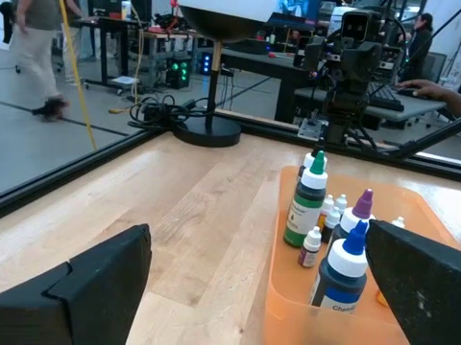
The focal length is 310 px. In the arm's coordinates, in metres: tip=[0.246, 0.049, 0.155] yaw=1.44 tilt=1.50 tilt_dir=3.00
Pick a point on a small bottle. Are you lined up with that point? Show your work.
Small bottle: at (308, 253)
Where the gripper would land if lowered vertically: below the image
Offset right in the image ≈ 0.100 m
Offset up in the image ≈ 0.188 m
Image right, in the arm's axes = (cos(yaw), sin(yaw)) = (cos(1.44), sin(1.44)) = (0.130, 0.991)
Image up, in the arm's axes = (-sin(yaw), cos(yaw)) = (-0.991, 0.130)
Move = offset right × image right + offset up × image up = 0.100 × (0.130, 0.991) + 0.188 × (-0.991, 0.130) = (-0.173, 0.124) m
Target = tip + move = (0.246, 0.049) + (-0.173, 0.124) = (0.073, 0.173) m
Distance to move = √((-0.173)² + 0.124²) = 0.213 m
Lined up (within 0.02 m)? 0.213 ≥ 0.02, so no
